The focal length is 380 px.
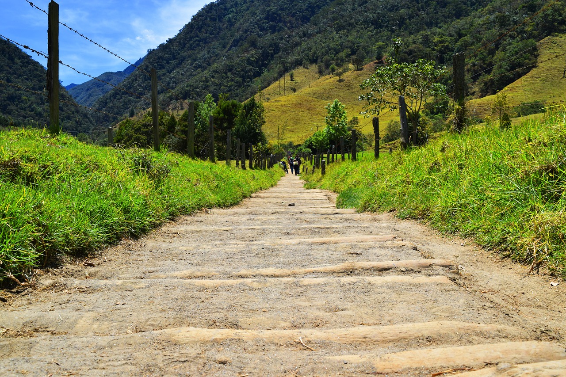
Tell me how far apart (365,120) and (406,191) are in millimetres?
72968

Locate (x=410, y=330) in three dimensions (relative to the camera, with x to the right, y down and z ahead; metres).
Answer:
(0.56, 0.62, 1.66)

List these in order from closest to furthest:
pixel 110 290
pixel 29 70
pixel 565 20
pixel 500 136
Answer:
1. pixel 110 290
2. pixel 500 136
3. pixel 29 70
4. pixel 565 20

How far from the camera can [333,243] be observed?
3467mm

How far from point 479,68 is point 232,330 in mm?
45559

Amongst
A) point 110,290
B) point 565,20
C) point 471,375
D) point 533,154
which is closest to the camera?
point 471,375

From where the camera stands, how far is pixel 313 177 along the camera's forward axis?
2117 centimetres

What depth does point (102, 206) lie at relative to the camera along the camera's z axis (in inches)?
141

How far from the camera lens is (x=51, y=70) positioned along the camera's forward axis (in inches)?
236

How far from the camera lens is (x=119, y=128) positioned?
1137 inches

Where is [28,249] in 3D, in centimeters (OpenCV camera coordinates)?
(-166, 40, 247)

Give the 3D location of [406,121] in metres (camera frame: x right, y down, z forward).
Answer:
(2.82, -1.54, 8.68)

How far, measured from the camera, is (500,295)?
2215 millimetres

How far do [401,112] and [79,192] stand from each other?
286 inches

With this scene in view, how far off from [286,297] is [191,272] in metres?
0.83

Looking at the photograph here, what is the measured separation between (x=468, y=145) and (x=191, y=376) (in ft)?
15.7

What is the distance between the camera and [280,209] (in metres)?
6.52

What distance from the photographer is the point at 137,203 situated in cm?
419

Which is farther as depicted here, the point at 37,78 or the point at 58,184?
the point at 37,78

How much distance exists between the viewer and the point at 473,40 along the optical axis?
6900cm

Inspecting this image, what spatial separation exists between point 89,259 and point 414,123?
493 inches

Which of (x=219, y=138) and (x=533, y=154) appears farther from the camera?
(x=219, y=138)

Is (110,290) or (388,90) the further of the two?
(388,90)
